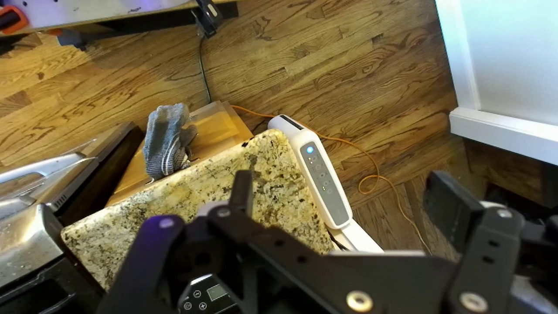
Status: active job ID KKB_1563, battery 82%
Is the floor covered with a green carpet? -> No, it's bare wood.
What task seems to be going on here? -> Possibly working at a kitchen counter
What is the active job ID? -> The active job ID is KKB_1563.
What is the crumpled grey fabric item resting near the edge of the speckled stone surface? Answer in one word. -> Cloth
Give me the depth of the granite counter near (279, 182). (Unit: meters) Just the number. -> 0.63
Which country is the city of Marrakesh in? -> Morocco
